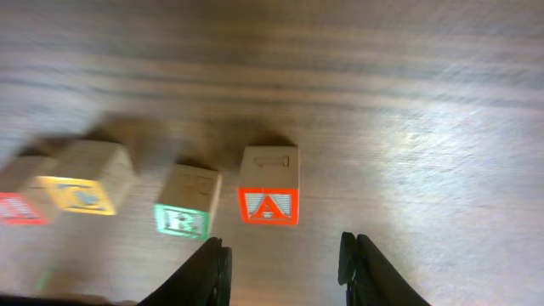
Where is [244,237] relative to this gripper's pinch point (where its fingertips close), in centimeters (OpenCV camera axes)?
(-1.9, 3.2, 12.1)

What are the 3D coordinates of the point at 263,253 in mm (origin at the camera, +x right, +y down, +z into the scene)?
(-5, 85, 231)

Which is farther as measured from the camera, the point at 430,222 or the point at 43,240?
the point at 43,240

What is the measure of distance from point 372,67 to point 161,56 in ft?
0.30

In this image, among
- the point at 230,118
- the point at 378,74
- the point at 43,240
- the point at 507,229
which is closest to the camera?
the point at 378,74

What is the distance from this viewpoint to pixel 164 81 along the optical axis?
0.418 ft

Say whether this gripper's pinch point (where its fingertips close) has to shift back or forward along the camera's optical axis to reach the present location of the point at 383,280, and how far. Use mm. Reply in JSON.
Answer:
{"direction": "back", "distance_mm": 32}

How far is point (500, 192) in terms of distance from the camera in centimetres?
16.1

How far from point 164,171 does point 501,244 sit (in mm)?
239

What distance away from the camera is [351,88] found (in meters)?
0.12

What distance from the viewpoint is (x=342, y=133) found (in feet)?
0.46

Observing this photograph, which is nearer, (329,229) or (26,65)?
(26,65)

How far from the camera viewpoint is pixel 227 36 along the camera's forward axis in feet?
0.37

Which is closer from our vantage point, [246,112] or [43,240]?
[246,112]

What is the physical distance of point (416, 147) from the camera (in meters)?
0.14

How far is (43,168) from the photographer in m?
0.16

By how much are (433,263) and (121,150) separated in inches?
9.65

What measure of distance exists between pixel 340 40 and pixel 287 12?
0.077ft

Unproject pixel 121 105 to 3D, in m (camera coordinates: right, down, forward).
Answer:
(-0.075, -0.023, 0.139)

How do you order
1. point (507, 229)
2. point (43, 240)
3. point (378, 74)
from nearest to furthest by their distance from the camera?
point (378, 74)
point (507, 229)
point (43, 240)

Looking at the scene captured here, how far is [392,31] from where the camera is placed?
10.6cm

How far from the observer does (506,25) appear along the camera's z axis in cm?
10.1

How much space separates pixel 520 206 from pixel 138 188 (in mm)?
242

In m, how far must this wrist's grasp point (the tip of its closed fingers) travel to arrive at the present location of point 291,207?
0.04

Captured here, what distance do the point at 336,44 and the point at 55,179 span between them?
0.15 m

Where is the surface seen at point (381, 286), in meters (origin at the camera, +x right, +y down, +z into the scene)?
(0.025, 0.030, 0.061)

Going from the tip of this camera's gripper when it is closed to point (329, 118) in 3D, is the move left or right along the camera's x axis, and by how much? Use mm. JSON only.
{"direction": "right", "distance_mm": 29}
